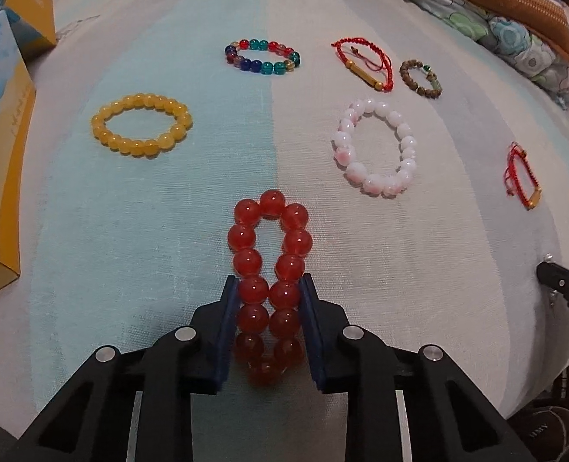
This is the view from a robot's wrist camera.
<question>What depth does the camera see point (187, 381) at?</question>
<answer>Approx. 6.2 centimetres.</answer>
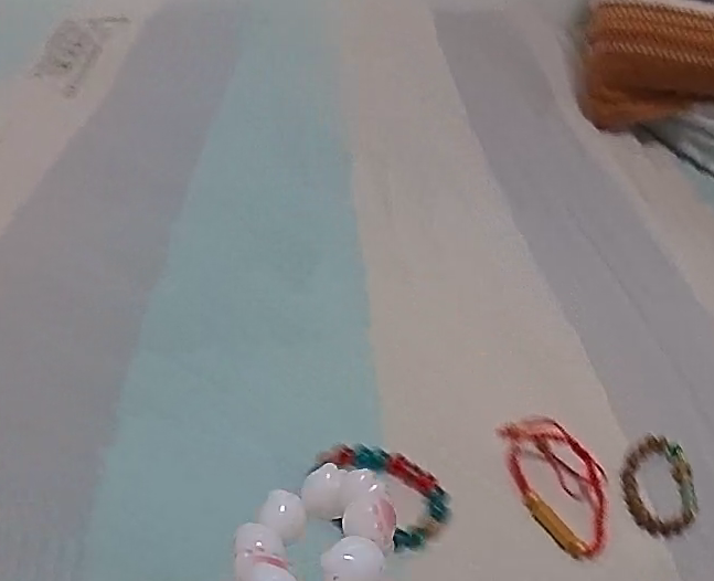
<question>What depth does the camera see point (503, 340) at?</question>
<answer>Approx. 44.8 centimetres.</answer>
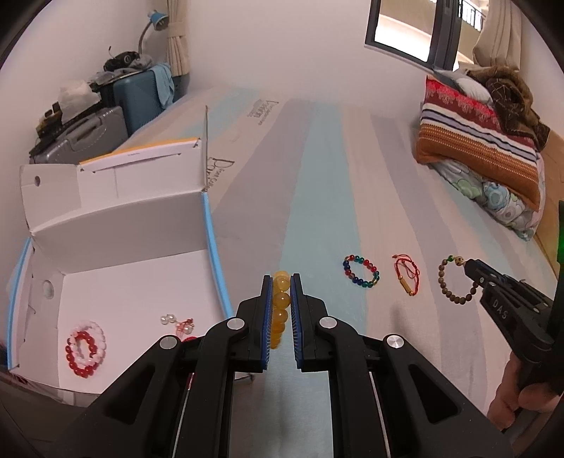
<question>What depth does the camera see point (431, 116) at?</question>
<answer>Approx. 64.5 centimetres.</answer>
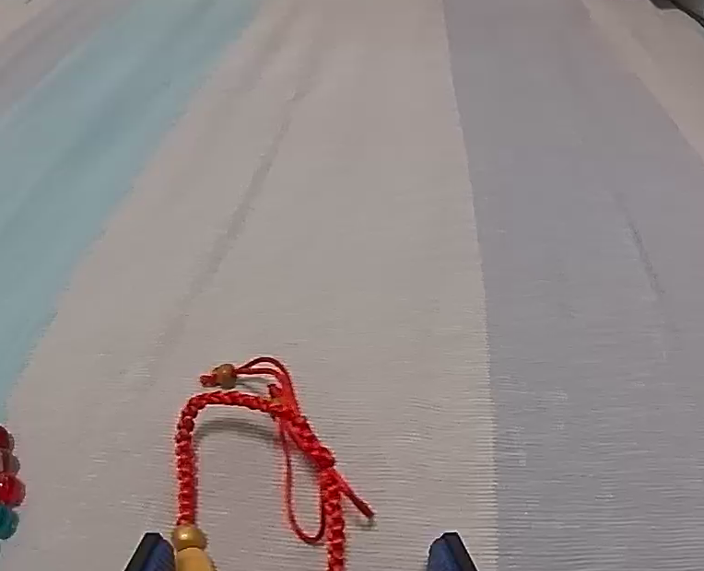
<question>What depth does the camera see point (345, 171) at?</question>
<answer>Approx. 24.4 centimetres.</answer>
